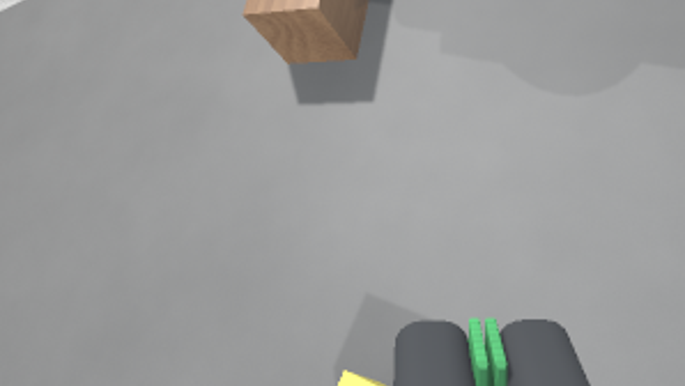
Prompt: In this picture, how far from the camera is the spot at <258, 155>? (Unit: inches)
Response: Approximately 12.6 inches

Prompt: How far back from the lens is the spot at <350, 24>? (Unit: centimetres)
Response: Approximately 30.9 centimetres

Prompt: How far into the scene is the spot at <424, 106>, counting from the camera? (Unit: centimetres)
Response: Approximately 29.0 centimetres

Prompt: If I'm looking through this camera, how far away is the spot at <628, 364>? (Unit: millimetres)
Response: Approximately 218 millimetres

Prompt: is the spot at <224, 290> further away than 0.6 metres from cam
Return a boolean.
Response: False

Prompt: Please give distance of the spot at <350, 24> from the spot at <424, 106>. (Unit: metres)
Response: Approximately 0.056 metres

